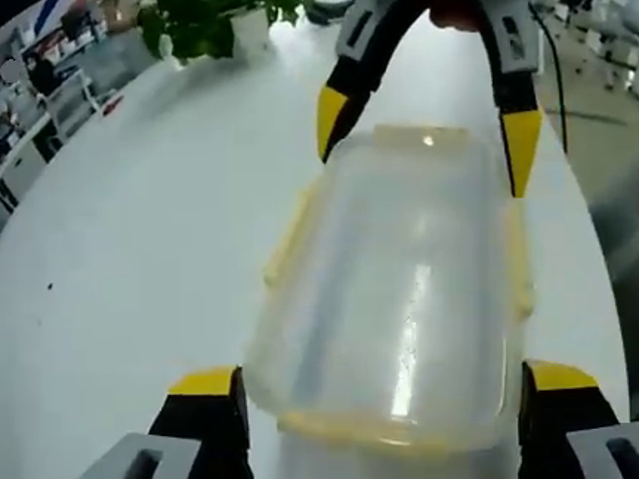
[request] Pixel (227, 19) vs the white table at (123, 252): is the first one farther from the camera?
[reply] yes
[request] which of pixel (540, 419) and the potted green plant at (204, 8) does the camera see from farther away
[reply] the potted green plant at (204, 8)
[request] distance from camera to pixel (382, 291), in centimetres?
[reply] approximately 19.3 centimetres
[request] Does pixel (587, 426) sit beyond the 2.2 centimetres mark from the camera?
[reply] yes
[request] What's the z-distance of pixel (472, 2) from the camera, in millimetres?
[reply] approximately 121 millimetres
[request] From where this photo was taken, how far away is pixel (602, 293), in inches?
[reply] approximately 6.0 inches
